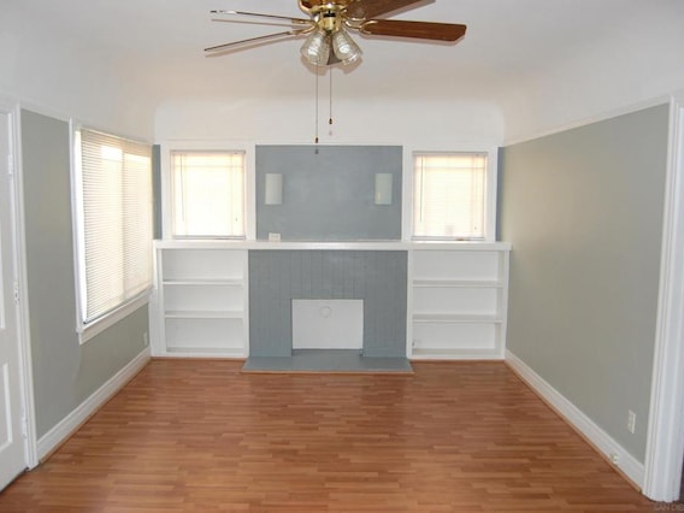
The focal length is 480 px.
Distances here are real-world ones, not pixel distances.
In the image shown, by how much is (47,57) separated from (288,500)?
3.00m

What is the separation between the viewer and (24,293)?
274 centimetres

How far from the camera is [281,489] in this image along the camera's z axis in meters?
2.70

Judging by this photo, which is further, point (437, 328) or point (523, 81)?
point (437, 328)

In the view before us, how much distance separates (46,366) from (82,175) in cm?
133

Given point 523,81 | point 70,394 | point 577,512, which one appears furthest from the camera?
point 523,81

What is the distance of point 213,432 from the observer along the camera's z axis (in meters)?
3.35

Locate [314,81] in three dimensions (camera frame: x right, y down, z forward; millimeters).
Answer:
(-232, -1490, 4070)

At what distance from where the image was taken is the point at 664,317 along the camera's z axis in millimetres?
2615

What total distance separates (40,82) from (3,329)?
1.48 metres

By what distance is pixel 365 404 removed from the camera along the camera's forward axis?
153 inches

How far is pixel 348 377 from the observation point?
447 centimetres

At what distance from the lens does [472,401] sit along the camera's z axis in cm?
397

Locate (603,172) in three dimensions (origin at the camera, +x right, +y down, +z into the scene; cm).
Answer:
(171, -55, 317)

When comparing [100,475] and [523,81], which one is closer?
[100,475]

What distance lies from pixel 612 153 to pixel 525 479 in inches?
81.8

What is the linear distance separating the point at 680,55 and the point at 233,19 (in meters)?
2.35

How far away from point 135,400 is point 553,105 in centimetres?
412

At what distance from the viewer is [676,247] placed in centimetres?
254

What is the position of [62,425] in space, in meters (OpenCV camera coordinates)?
(-1.88, 1.13, 3.16)

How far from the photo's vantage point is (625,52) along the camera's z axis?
2903 mm

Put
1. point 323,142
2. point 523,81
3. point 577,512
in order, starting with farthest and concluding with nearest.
point 323,142, point 523,81, point 577,512

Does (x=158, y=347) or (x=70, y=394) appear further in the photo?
(x=158, y=347)
